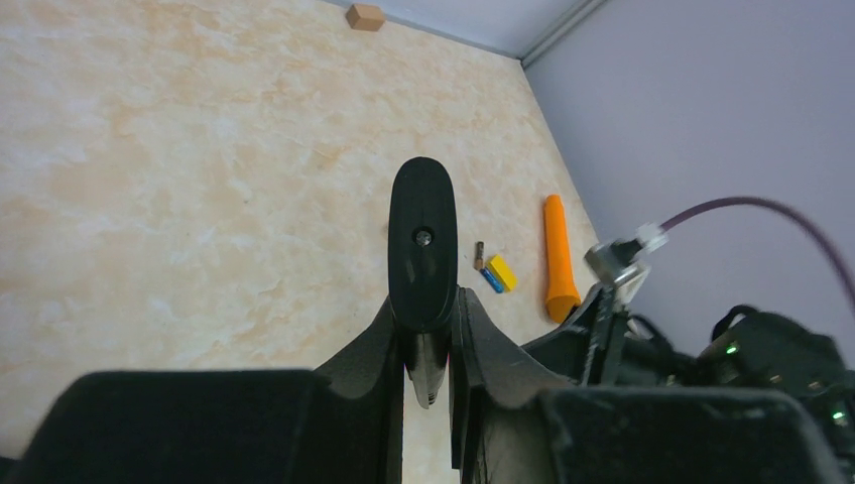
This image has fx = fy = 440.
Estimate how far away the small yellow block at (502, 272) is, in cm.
63.6
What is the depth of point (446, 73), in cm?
73.3
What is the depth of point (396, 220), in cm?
9.5
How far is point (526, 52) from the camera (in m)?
0.950
